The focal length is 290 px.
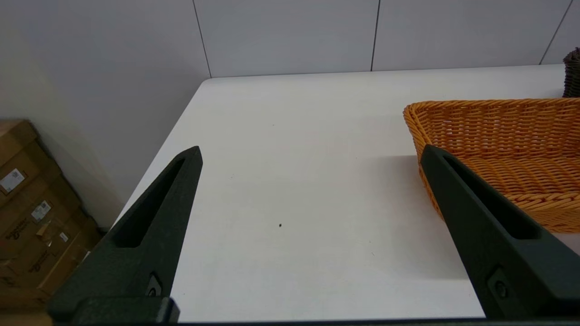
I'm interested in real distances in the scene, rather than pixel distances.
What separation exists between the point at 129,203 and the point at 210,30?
1.514ft

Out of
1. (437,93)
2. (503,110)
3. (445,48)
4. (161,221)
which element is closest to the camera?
(161,221)

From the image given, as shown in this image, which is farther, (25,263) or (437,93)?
(25,263)

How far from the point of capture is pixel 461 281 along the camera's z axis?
11.89 inches

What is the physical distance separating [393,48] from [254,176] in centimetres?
50.4

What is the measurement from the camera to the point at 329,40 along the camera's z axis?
691 millimetres

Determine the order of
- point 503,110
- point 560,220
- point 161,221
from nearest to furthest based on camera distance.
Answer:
point 161,221
point 560,220
point 503,110

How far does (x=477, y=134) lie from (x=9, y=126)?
1.135m

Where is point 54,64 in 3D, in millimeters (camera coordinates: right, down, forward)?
(-602, -258, 727)

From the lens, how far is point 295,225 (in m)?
0.367

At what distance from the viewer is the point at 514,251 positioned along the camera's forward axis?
70 mm

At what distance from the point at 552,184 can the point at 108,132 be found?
1.014 m

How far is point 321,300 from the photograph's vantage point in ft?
0.956

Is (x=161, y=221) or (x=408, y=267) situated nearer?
(x=161, y=221)

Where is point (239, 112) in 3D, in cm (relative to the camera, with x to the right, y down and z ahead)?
(-11.2, -11.0, 59.7)

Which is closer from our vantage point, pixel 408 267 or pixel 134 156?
pixel 408 267

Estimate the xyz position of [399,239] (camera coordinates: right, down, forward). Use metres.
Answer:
(0.124, 0.086, 0.345)

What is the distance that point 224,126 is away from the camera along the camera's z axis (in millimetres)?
558

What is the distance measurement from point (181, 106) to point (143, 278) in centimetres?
80.0

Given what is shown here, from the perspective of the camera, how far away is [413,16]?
2.169ft

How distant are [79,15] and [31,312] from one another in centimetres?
96.6

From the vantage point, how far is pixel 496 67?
73.4 cm

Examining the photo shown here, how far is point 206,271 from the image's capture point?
1.052 feet
